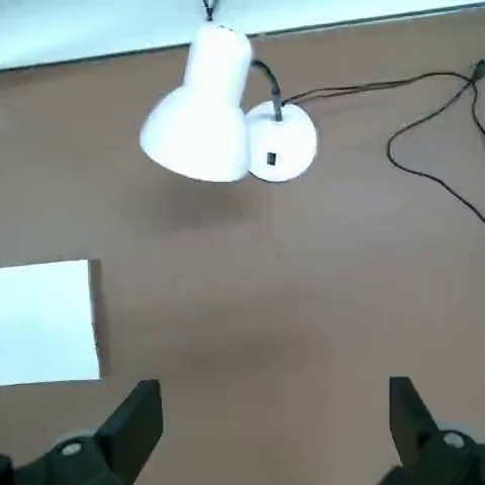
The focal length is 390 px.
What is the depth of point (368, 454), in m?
0.666
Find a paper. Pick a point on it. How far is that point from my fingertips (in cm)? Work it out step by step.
Where the fingertips would meet: pixel (278, 381), depth ≈ 15.6 cm
Paper: pixel (34, 330), depth ≈ 69.8 cm
Forward = object depth - fingertip depth = 69.8 - 15.6 = 54.2 cm
Right of the fingertips ≈ -46.9 cm
Down from the fingertips ≈ 10.1 cm
Distance = √(forward² + right² + down²) = √(54.2² + (-46.9)² + 10.1²) = 72.4 cm
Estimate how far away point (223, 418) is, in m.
0.683
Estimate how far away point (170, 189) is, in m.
0.690
